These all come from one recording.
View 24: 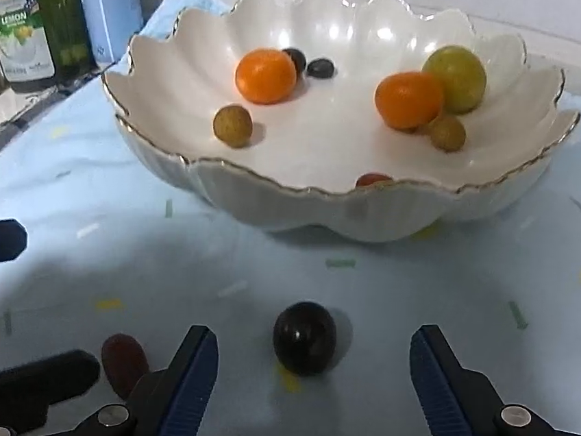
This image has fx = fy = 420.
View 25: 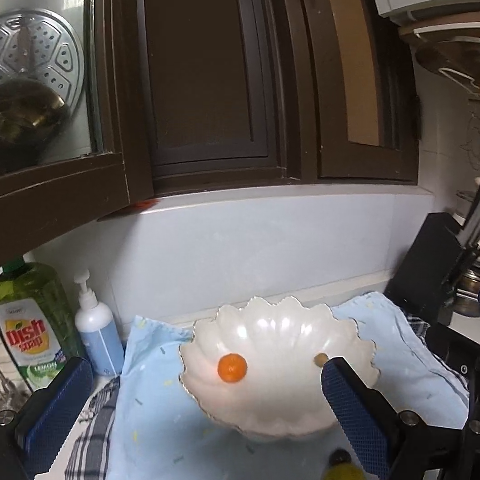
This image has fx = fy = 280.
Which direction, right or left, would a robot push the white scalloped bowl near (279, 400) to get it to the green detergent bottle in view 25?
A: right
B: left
B
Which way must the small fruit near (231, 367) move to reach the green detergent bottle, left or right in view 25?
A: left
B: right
A
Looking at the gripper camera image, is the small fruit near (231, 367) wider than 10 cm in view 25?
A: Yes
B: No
B
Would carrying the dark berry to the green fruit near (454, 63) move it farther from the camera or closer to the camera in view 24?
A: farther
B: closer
A
